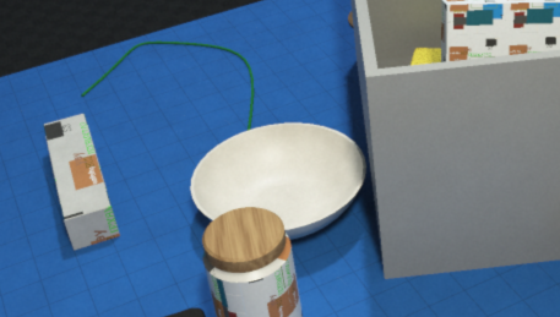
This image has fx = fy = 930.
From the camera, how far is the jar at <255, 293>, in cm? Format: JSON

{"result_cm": 72.1}

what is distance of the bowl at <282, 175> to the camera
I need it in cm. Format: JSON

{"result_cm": 99.8}

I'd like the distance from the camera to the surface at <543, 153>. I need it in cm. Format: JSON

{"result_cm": 77.6}

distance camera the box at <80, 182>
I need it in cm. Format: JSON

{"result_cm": 97.9}

